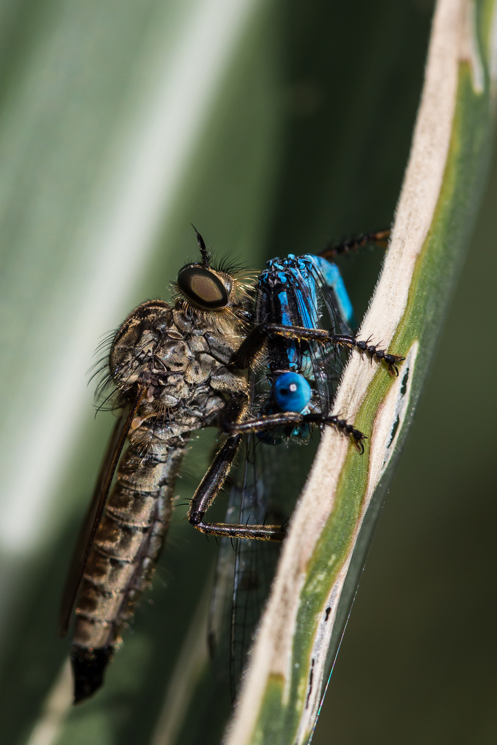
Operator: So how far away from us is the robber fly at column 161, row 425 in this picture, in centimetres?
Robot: about 3.3 centimetres
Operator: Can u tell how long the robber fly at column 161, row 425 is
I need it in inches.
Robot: about 0.7 inches
